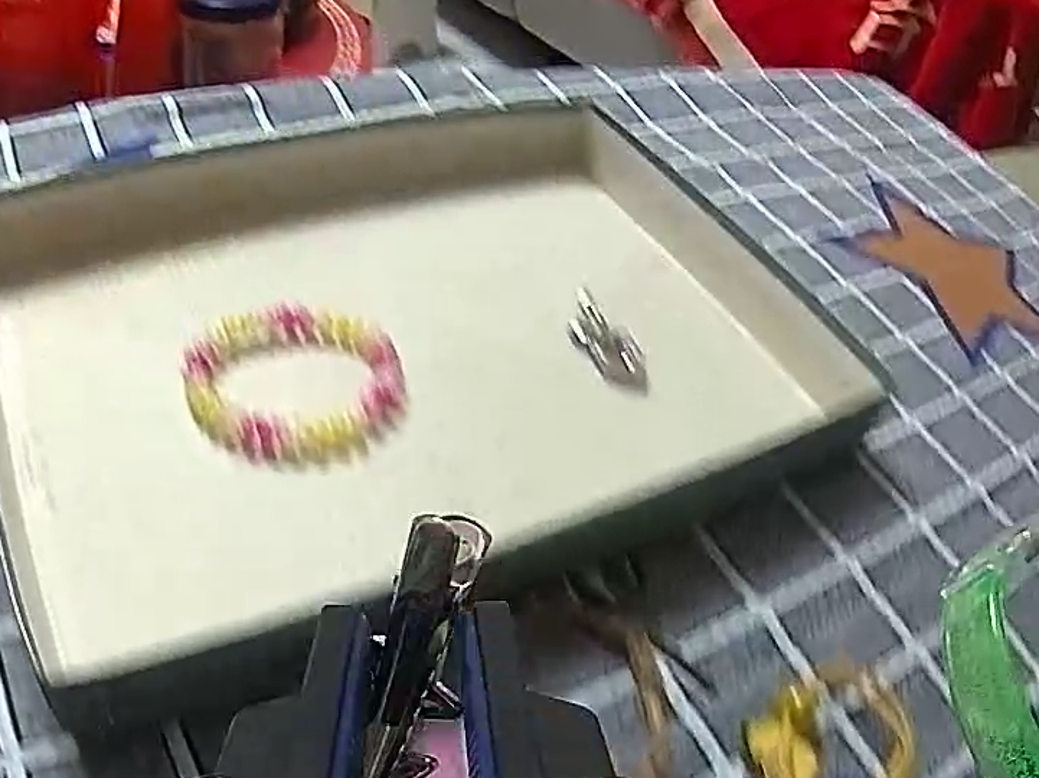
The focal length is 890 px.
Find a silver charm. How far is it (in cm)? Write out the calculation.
Pixel: (604, 343)
Opposite edges: (576, 314), (646, 386)
Span in pixels = √((646 − 576)² + (386 − 314)²) = 100 px
Real span ≈ 3.6 cm
Distance from the camera = focal length × real span ÷ span in pixels = 890 × 3.6 ÷ 100 = 32.0 cm
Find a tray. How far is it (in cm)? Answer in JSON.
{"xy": [172, 571], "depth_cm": 24.1}
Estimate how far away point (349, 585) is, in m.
0.24
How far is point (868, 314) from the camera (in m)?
0.37
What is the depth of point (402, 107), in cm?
44.6
